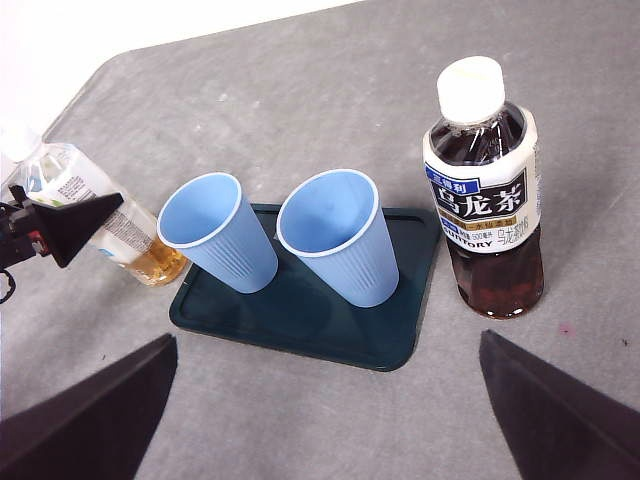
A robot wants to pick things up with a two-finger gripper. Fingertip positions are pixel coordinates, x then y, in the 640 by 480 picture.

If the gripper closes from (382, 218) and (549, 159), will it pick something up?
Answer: No

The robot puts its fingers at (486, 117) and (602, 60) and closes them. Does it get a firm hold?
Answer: No

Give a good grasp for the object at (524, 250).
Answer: [[420, 145], [539, 120]]

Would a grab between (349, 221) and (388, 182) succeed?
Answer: Yes

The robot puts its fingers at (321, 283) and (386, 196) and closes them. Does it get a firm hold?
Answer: Yes

